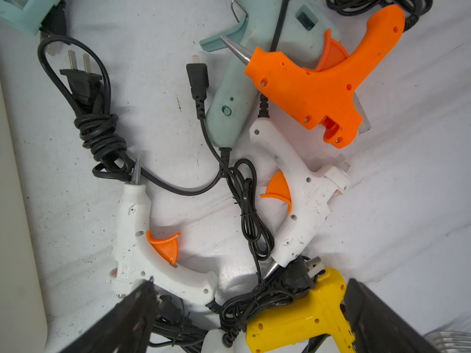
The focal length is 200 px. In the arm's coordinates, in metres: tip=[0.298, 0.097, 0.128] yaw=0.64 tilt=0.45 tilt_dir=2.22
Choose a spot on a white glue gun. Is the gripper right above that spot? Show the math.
White glue gun: at (305, 189)
Spot straight below the gripper: (255, 232)
Offset right in the image: about 0.046 m
Offset up in the image: about 0.040 m
Image right, in the arm's axes = (cos(yaw), sin(yaw)) = (cos(0.64), sin(0.64)) = (0.802, 0.597)
Image up, in the arm's axes = (-sin(yaw), cos(yaw)) = (-0.597, 0.802)
Move = offset right * image right + offset up * image up = 0.046 * (0.802, 0.597) + 0.040 * (-0.597, 0.802) = (0.013, 0.060) m
New position = tip + move = (0.298, 0.097) + (0.013, 0.060) = (0.311, 0.157) m
Distance to move = sqrt(0.013^2 + 0.060^2) = 0.061 m
Lined up (within 0.02 m)? 0.061 >= 0.02, so no
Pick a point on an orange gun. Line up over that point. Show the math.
Orange gun: at (313, 94)
Spot straight below the gripper: (255, 232)
Offset right in the image: about 0.044 m
Offset up in the image: about 0.112 m
Image right, in the arm's axes = (cos(yaw), sin(yaw)) = (cos(0.64), sin(0.64)) = (0.802, 0.597)
Image up, in the arm's axes = (-sin(yaw), cos(yaw)) = (-0.597, 0.802)
Move = offset right * image right + offset up * image up = 0.044 * (0.802, 0.597) + 0.112 * (-0.597, 0.802) = (-0.032, 0.116) m
New position = tip + move = (0.298, 0.097) + (-0.032, 0.116) = (0.266, 0.213) m
Distance to move = sqrt((-0.032)^2 + 0.116^2) = 0.120 m
Lined up already (within 0.02 m)? 0.120 >= 0.02, so no
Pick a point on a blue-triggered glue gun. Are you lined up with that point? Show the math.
Blue-triggered glue gun: at (305, 25)
Spot straight below the gripper: (255, 232)
Offset right in the image: about 0.041 m
Offset up in the image: about 0.170 m
Image right, in the arm's axes = (cos(yaw), sin(yaw)) = (cos(0.64), sin(0.64)) = (0.802, 0.597)
Image up, in the arm's axes = (-sin(yaw), cos(yaw)) = (-0.597, 0.802)
Move = offset right * image right + offset up * image up = 0.041 * (0.802, 0.597) + 0.170 * (-0.597, 0.802) = (-0.069, 0.161) m
New position = tip + move = (0.298, 0.097) + (-0.069, 0.161) = (0.229, 0.258) m
Distance to move = sqrt((-0.069)^2 + 0.161^2) = 0.175 m
Lined up (within 0.02 m)? 0.175 >= 0.02, so no
